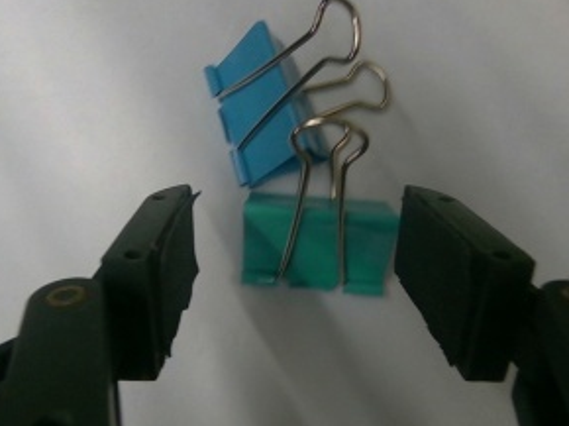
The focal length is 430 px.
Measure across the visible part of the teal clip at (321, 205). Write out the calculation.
Physical size ≈ 5.5 cm
Opposite edges: (314, 288), (330, 118)
Size in the image = sqrt((330 - 314)^2 + (288 - 118)^2) = 171 px
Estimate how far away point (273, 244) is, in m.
0.119
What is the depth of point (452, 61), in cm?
14.2
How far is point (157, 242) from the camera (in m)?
0.076
